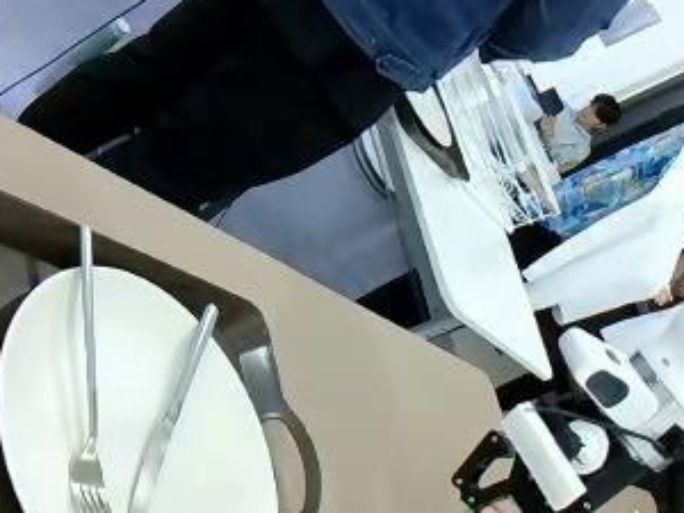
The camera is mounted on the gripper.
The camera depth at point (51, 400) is 1.5 ft.
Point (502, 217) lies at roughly 6.4 ft from the camera.
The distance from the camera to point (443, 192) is 5.4 ft.
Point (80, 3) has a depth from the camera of 7.5 ft.
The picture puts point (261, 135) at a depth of 3.9 ft.
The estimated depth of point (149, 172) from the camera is 4.1 ft.
